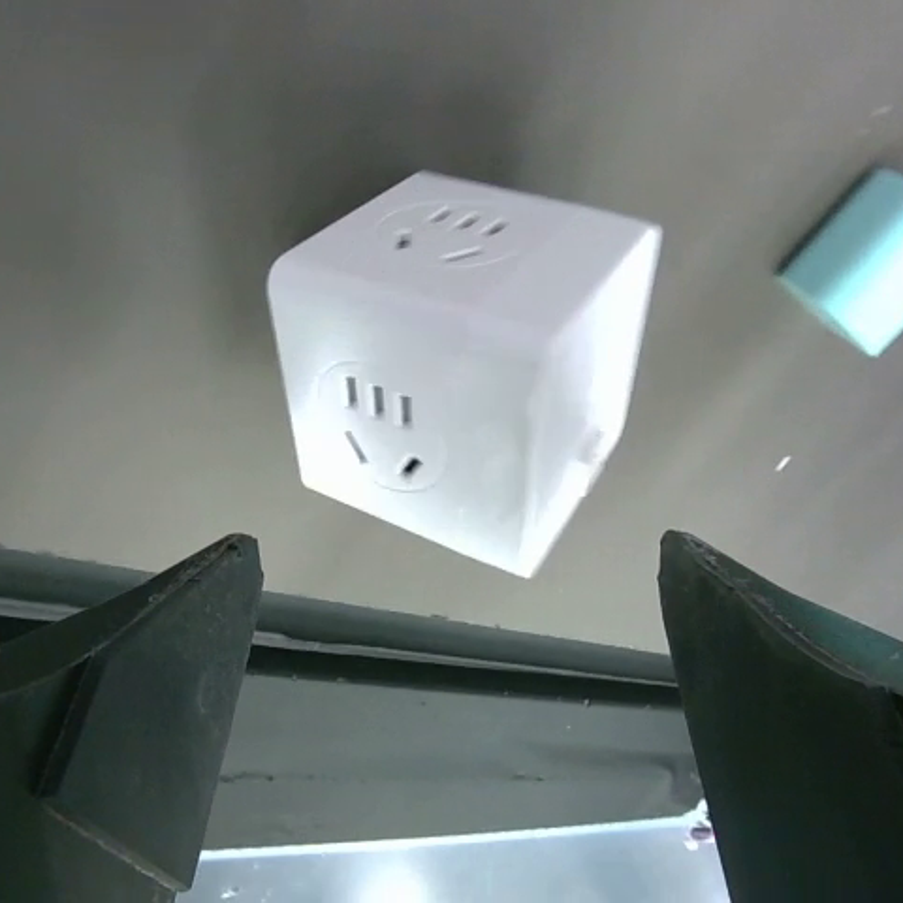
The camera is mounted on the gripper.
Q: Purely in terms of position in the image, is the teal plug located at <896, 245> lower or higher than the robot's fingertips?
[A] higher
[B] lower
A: [A]
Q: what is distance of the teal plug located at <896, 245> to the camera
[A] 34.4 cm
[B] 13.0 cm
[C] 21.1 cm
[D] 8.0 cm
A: [C]
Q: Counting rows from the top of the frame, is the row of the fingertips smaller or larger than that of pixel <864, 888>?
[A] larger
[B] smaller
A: [B]
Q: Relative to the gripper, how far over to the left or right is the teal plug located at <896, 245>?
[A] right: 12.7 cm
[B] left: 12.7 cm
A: [A]
